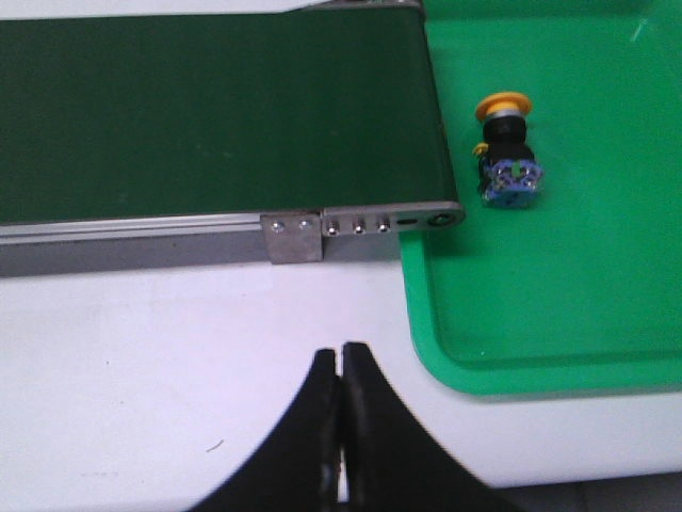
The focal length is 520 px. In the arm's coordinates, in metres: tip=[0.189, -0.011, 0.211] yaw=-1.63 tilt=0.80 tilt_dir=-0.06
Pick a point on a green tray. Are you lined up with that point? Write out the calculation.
Green tray: at (554, 268)
Where the gripper would land if lowered vertically: (352, 452)
Gap right in the picture ≈ 0.138 m
Gap up in the picture ≈ 0.111 m
Picture right, in the arm's axes = (cos(yaw), sin(yaw)) = (cos(-1.63), sin(-1.63)) = (-0.059, -0.998)
Picture up, in the arm's axes = (-sin(yaw), cos(yaw)) = (0.998, -0.059)
Move = gap right × picture right + gap up × picture up = 0.138 × (-0.059, -0.998) + 0.111 × (0.998, -0.059) = (0.103, -0.144) m
New position = tip + move = (0.189, -0.011) + (0.103, -0.144) = (0.292, -0.155) m
Distance to move = √(0.103² + (-0.144)²) = 0.177 m
Lined up (within 0.02 m)? 0.177 ≥ 0.02, so no
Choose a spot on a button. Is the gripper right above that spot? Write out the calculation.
Button: at (506, 153)
Where the gripper would land if lowered vertically: (352, 452)
Gap right in the picture ≈ 0.108 m
Gap up in the picture ≈ 0.180 m
Picture right, in the arm's axes = (cos(yaw), sin(yaw)) = (cos(-1.63), sin(-1.63)) = (-0.059, -0.998)
Picture up, in the arm's axes = (-sin(yaw), cos(yaw)) = (0.998, -0.059)
Move = gap right × picture right + gap up × picture up = 0.108 × (-0.059, -0.998) + 0.180 × (0.998, -0.059) = (0.173, -0.118) m
New position = tip + move = (0.189, -0.011) + (0.173, -0.118) = (0.362, -0.129) m
Distance to move = √(0.173² + (-0.118)²) = 0.209 m
Lined up (within 0.02 m)? 0.209 ≥ 0.02, so no
